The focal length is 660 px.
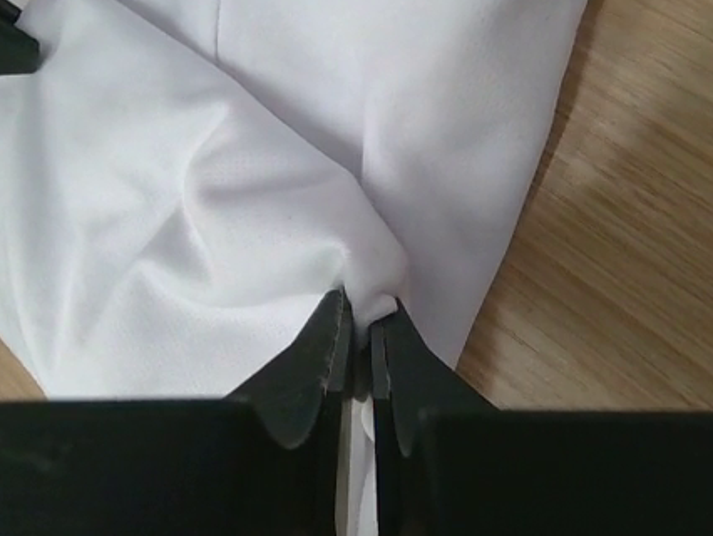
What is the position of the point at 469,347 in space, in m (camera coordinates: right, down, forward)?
(0.030, 0.021, 0.172)

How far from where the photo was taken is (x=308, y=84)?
167mm

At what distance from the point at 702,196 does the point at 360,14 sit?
8.7cm

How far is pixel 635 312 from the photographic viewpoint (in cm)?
14.6

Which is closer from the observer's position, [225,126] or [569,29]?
[569,29]

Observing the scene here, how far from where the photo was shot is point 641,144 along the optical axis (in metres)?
0.136

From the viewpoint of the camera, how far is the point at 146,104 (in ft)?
0.599

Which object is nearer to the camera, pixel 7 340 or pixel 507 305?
pixel 507 305

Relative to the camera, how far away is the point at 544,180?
5.91 inches

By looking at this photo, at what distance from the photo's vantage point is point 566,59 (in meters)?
0.138

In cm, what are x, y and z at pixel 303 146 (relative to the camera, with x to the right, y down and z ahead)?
(-1.3, -3.0, 16.3)

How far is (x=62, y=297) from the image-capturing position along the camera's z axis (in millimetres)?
211

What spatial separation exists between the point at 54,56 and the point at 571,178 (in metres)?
0.161

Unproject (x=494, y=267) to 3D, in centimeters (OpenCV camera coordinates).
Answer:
(3.3, 0.0, 15.7)

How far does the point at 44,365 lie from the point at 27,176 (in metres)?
0.062

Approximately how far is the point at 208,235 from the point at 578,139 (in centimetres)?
9.3

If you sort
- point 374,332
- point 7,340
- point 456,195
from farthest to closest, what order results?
point 7,340 > point 456,195 > point 374,332

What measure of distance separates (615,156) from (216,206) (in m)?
0.096

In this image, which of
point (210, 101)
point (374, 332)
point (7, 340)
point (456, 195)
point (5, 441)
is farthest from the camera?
point (7, 340)

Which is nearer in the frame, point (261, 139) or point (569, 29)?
point (569, 29)

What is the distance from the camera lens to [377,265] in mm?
144

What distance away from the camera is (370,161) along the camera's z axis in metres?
0.154
